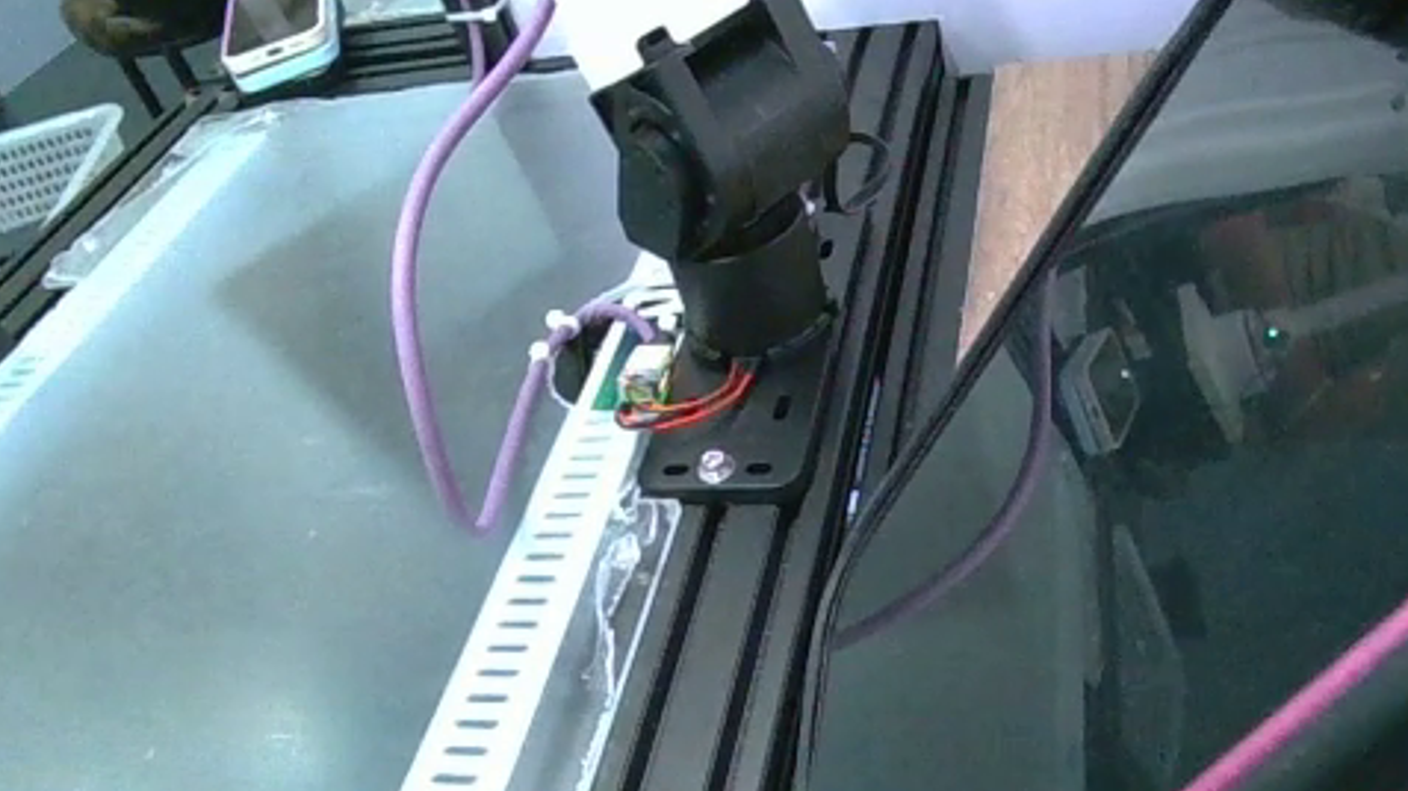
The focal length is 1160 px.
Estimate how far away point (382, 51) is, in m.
0.852
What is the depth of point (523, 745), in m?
0.400
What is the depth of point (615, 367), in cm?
53.8
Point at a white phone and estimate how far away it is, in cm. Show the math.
Location: (284, 19)
Edges: (222, 48), (336, 10)
Size in pixels = √((336 − 222)² + (48 − 10)²) = 120 px
Actual size ≈ 8.7 cm
Depth = focal length × actual size / size in pixels = 1160 × 8.7 / 120 = 84.1 cm
